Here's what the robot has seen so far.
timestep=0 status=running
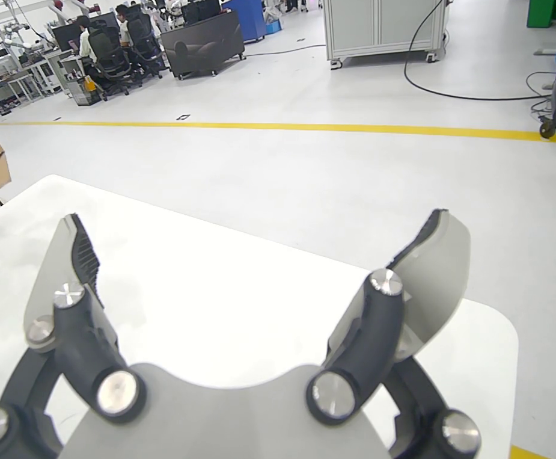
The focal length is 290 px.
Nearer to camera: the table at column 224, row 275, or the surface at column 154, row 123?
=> The table at column 224, row 275.
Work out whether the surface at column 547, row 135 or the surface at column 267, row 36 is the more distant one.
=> The surface at column 267, row 36.
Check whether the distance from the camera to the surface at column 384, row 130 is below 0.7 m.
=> No.
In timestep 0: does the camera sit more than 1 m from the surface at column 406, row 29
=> Yes.
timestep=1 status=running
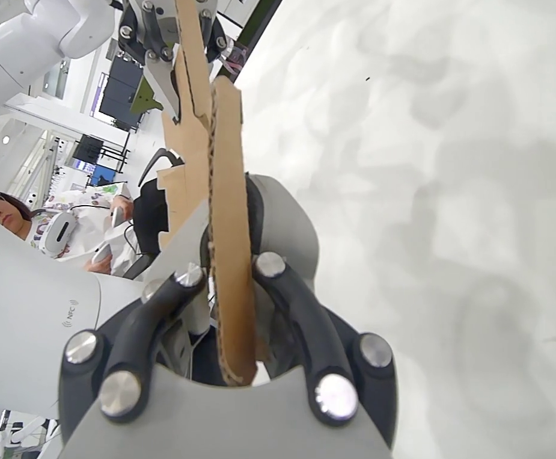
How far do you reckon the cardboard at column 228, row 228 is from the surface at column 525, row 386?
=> 0.18 m.
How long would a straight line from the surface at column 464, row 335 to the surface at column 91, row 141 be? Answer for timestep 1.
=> 6.18 m.
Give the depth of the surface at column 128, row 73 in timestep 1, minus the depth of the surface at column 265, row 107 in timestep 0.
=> 1.53 m.
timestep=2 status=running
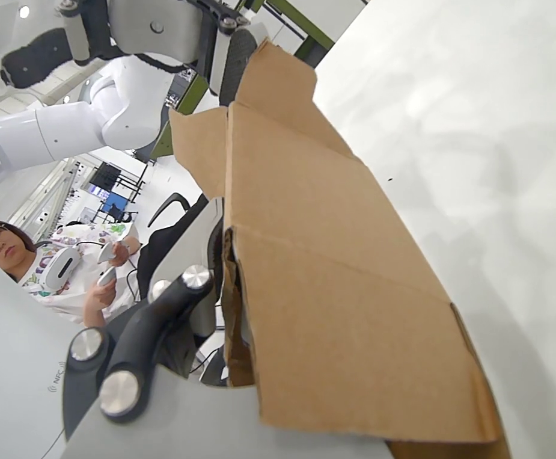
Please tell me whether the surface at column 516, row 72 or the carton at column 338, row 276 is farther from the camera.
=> The surface at column 516, row 72.
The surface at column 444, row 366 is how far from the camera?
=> 0.09 m.
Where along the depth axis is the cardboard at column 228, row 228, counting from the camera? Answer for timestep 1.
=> 0.09 m.
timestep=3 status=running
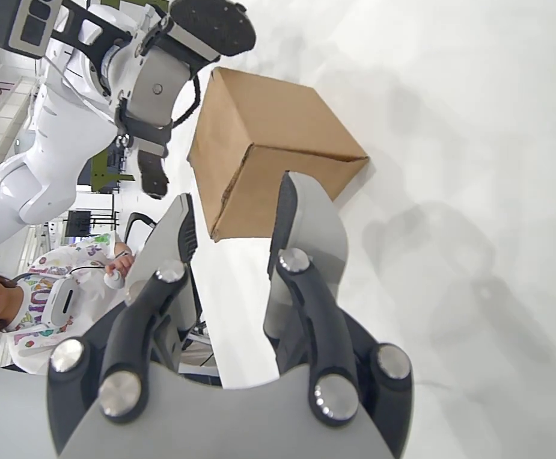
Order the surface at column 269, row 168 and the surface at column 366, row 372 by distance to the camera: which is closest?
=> The surface at column 366, row 372.
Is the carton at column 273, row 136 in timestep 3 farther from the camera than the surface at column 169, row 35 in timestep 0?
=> No.
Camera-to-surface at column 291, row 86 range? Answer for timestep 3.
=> 0.20 m.
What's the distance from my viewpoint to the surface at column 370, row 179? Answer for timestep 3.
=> 0.18 m.
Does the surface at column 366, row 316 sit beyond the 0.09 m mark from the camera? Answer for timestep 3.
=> Yes.
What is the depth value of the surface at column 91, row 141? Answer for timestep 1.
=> 4.87 m.
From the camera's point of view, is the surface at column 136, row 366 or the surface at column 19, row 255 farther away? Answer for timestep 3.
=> The surface at column 19, row 255.
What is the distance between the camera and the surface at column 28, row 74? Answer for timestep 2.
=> 0.12 m.
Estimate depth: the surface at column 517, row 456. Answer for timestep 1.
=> 0.16 m.
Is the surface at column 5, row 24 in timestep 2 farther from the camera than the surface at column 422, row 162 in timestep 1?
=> Yes.
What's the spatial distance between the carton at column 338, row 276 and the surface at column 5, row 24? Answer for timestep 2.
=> 6.84 m.
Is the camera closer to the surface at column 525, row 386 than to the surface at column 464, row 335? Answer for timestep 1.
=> Yes.
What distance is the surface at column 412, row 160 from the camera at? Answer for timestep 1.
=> 0.24 m.
